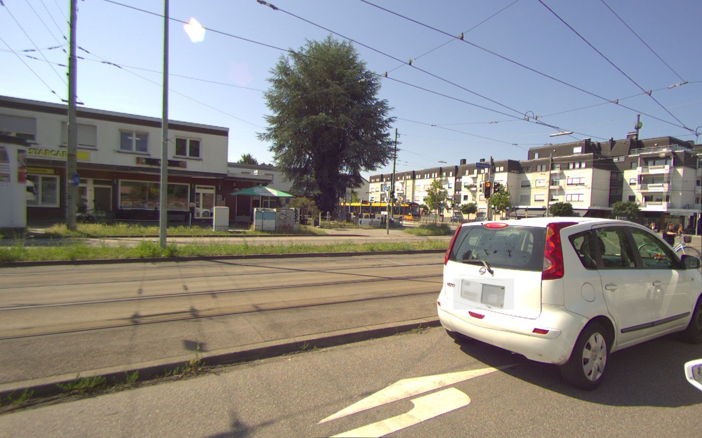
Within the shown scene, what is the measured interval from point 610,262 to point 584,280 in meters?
1.01

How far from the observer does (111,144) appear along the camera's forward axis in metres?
23.1

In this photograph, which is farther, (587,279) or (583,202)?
(583,202)

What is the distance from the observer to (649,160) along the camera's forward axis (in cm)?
5927

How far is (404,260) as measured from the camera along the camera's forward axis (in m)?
11.0

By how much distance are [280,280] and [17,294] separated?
416 cm

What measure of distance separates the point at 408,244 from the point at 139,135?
2167 centimetres

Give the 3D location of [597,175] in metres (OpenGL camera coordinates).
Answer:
(42.72, 7.74, -63.13)

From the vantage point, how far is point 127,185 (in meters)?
29.4

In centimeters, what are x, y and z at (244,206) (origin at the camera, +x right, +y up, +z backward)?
(-933, 123, -3068)

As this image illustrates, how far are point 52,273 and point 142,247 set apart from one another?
224 cm

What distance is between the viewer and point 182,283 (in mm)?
6852

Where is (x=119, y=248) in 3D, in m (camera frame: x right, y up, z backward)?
(-6.22, -0.68, -9.58)

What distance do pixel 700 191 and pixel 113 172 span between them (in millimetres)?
82780

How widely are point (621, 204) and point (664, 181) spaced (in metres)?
6.83

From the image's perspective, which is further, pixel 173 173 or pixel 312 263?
pixel 173 173

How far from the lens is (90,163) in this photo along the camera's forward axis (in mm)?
22634

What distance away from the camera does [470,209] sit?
75.5 meters

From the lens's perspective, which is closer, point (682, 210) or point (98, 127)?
point (98, 127)

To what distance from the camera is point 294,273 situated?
823 cm

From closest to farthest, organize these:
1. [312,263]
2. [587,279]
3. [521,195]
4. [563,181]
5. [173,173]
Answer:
[587,279], [312,263], [173,173], [563,181], [521,195]

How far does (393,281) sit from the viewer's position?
7767mm

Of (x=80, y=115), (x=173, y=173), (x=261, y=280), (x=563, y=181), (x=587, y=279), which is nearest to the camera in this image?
(x=587, y=279)
